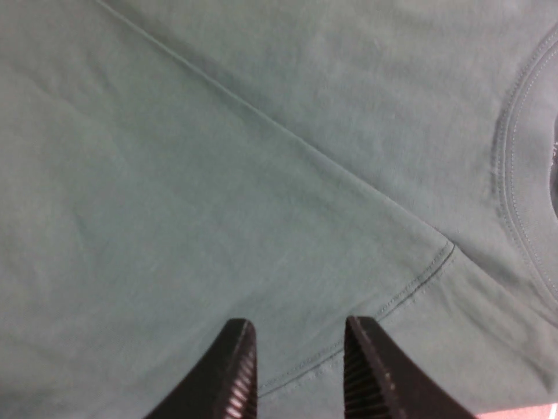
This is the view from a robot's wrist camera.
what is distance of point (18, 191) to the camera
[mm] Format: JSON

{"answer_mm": 243}

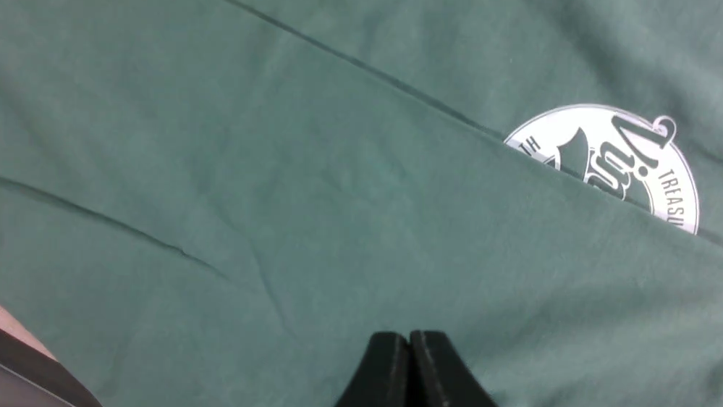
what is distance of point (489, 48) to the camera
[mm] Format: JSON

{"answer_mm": 257}

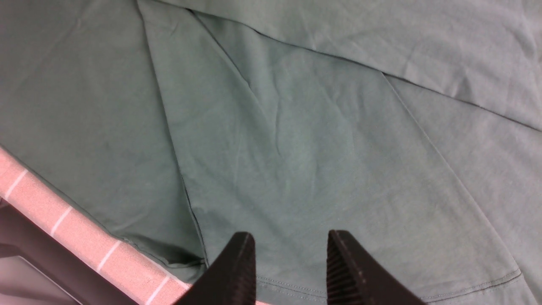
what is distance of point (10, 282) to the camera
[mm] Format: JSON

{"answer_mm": 465}

